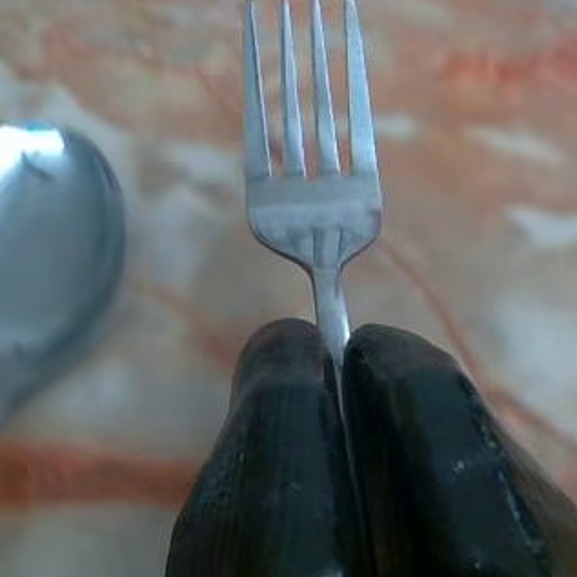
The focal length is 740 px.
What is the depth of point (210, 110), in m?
0.177
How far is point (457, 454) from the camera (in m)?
0.065
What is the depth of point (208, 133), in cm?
17.0
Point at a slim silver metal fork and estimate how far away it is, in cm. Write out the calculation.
Pixel: (319, 217)
Edges: (246, 189), (376, 174)
Span in the image = √((376 - 246)² + (189 - 174)²) = 131 px
Real span ≈ 2.4 cm
Depth = focal length · real span / span in the image = 740 · 2.4 / 131 = 13.6 cm
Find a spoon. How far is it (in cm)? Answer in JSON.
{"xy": [24, 248], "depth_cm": 13.5}
